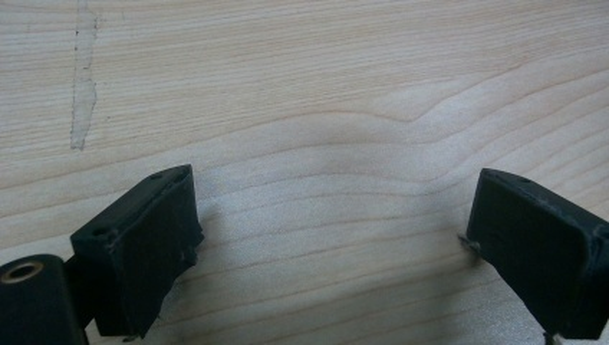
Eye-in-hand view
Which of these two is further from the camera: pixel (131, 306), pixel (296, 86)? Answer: pixel (296, 86)
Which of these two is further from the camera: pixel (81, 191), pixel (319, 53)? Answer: pixel (319, 53)
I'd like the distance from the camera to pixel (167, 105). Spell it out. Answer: twelve centimetres
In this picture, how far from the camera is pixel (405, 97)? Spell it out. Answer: twelve centimetres
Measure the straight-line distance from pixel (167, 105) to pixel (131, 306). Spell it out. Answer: eight centimetres
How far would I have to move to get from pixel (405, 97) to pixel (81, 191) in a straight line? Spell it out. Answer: twelve centimetres
